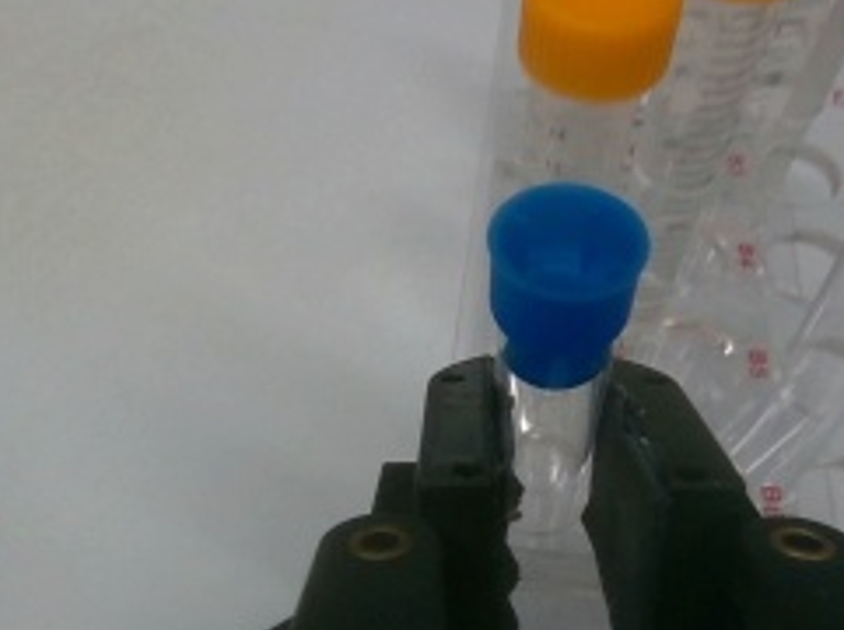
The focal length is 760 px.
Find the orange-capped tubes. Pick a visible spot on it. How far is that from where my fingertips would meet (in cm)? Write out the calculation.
Where the fingertips would meet: at (531, 428), depth ≈ 11.2 cm
Orange-capped tubes: at (600, 29), depth ≈ 9.4 cm
Ahead = object depth - fingertip depth = 9.4 - 11.2 = -1.8 cm
Right of the fingertips ≈ 0.7 cm
Down from the fingertips ≈ -5.1 cm
Straight-line distance = √(ahead² + right² + down²) = √((-1.8)² + 0.7² + (-5.1)²) = 5.5 cm
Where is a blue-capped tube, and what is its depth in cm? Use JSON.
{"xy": [569, 288], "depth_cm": 7.0}
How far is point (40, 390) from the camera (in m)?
0.202
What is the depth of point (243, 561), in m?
0.180
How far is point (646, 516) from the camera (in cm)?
7.9
